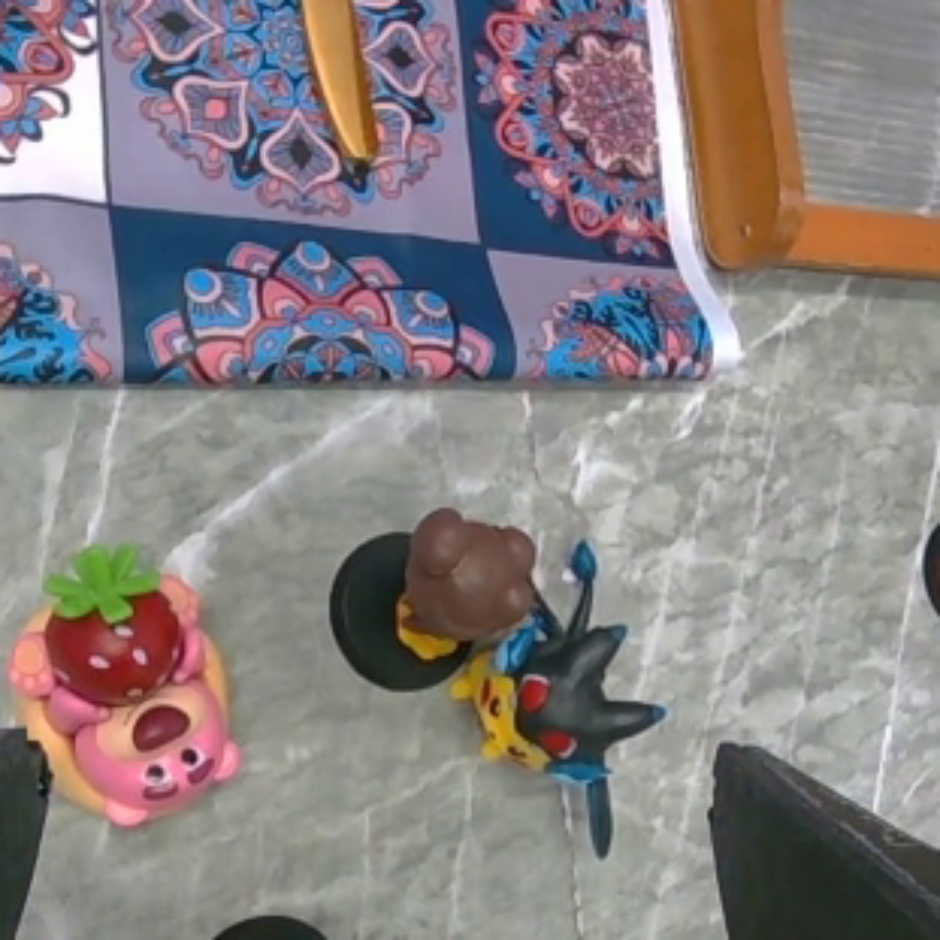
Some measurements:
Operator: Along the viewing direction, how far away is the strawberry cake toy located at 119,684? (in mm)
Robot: 271
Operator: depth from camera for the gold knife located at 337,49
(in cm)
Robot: 36.0
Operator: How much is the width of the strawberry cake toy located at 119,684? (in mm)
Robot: 49
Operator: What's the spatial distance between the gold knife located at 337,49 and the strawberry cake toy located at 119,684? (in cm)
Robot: 21.4
